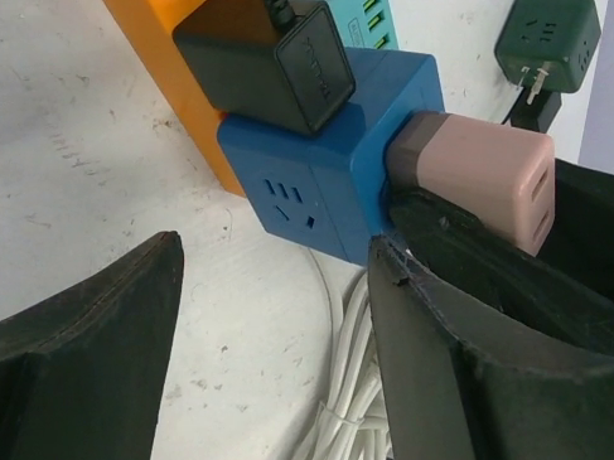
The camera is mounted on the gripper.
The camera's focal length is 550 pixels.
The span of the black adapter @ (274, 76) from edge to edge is 3 cm.
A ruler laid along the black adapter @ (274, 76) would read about 5 cm.
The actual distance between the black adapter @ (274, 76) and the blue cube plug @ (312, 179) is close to 4 cm.
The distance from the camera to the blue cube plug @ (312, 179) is 18 cm.
